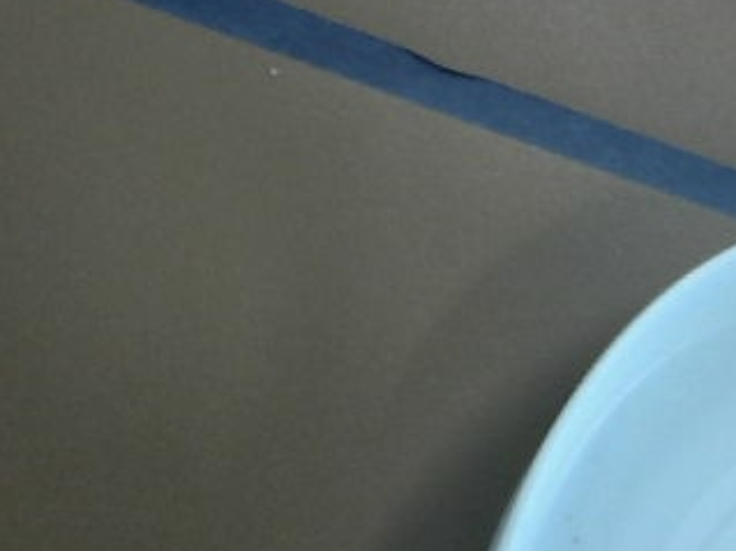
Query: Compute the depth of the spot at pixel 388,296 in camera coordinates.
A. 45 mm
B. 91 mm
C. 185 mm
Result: C
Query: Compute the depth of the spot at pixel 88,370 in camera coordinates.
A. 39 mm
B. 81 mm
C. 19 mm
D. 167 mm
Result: D
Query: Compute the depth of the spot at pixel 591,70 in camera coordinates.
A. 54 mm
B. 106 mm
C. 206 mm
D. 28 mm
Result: C
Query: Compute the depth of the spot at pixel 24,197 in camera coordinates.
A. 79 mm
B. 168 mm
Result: B
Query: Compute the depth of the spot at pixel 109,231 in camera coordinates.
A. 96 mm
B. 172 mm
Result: B
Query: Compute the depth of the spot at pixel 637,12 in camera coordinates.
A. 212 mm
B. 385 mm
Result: A
